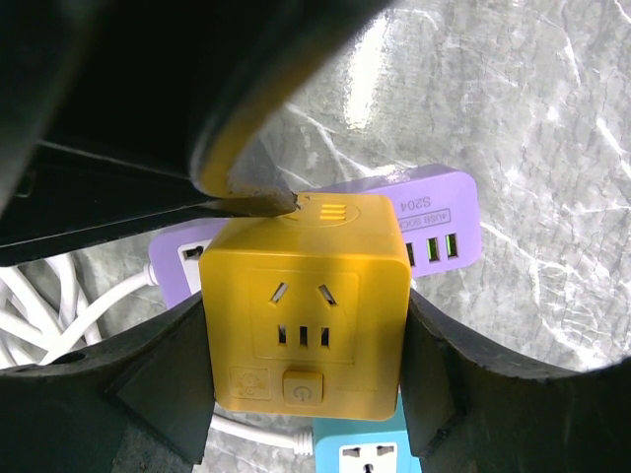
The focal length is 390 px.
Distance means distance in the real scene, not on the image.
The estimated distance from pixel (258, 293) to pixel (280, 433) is 0.19 metres.
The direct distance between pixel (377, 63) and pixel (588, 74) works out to 0.11 metres.
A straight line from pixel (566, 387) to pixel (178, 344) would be 0.08 metres long.
